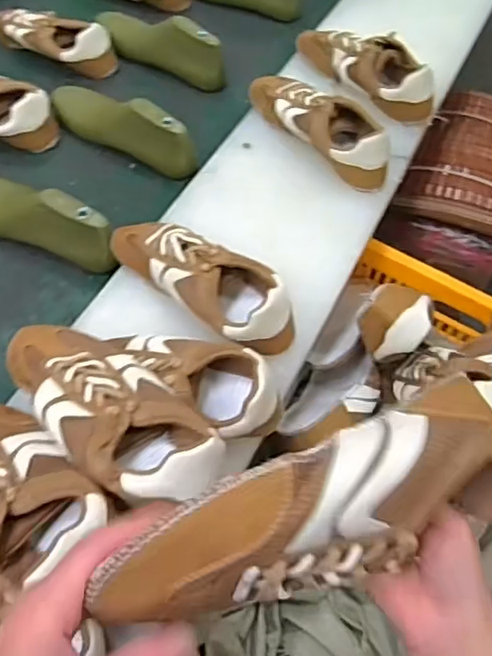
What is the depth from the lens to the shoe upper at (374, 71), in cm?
93.4
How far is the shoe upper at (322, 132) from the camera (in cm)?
84.9
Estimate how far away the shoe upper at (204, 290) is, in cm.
67.5
